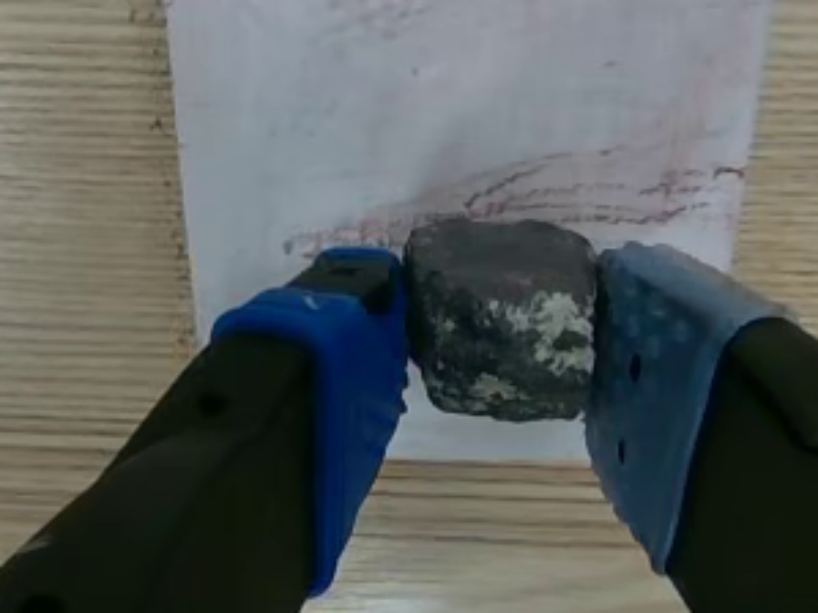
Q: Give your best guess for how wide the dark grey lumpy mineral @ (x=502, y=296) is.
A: 2.2 cm
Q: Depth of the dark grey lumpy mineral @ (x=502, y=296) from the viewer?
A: 12.6 cm
